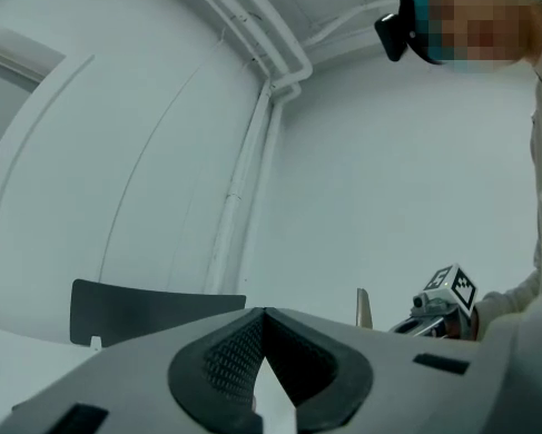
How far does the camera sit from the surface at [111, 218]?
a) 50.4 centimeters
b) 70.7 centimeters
a
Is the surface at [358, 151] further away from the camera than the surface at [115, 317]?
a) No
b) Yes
b
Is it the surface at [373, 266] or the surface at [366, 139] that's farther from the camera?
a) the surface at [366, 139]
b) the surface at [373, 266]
a
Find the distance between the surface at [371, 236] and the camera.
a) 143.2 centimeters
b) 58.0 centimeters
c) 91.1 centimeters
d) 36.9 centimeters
c
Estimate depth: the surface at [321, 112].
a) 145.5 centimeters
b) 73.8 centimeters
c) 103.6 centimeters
a
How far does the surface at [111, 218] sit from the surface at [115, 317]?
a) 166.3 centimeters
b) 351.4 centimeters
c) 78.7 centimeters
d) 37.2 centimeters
d
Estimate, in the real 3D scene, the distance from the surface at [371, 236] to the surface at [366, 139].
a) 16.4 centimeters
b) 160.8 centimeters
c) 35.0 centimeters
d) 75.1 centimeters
d
